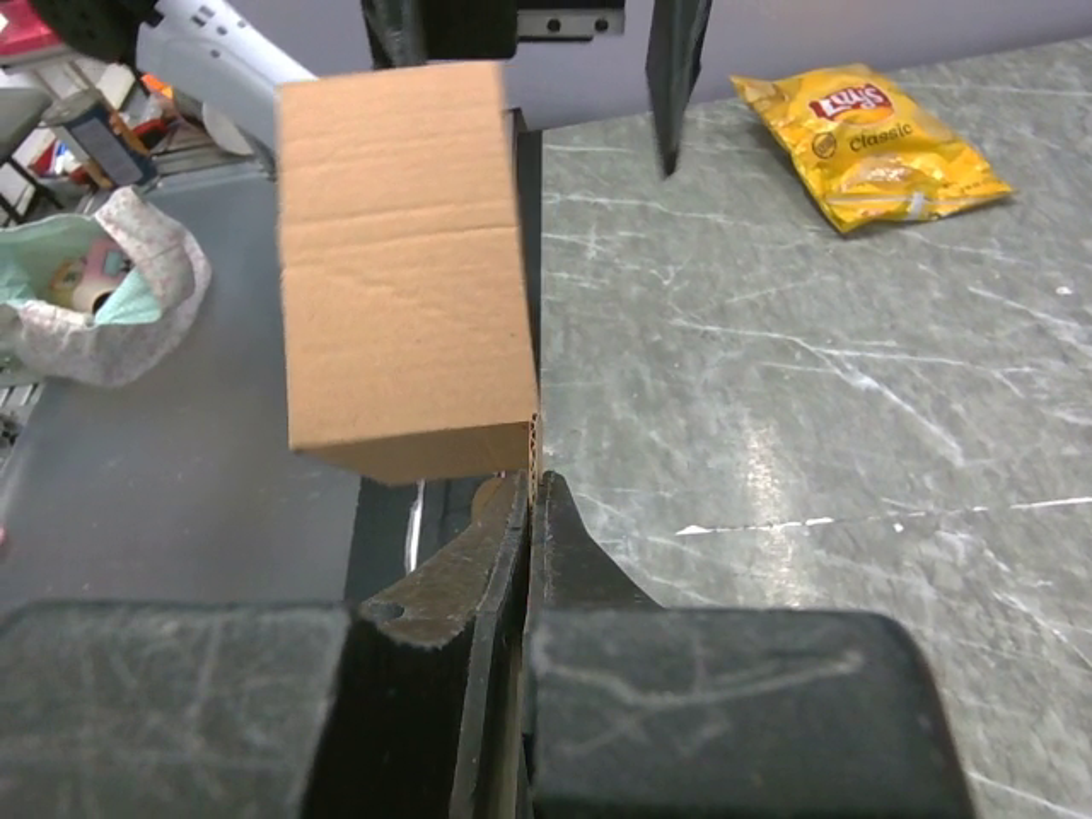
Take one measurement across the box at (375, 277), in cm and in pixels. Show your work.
Actual size ≈ 6.0 cm
Opposite edges: (281, 288), (521, 262)
Size in pixels = √((521 - 281)² + (288 - 262)²) = 241 px
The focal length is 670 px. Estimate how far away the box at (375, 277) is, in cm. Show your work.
Depth = focal length × actual size / size in pixels = 670 × 6.0 / 241 = 16.7 cm
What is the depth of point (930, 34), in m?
0.717
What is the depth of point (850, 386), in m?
0.527
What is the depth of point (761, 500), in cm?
49.1
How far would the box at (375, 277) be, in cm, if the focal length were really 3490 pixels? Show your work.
Depth = focal length × actual size / size in pixels = 3490 × 6.0 / 241 = 86.9 cm
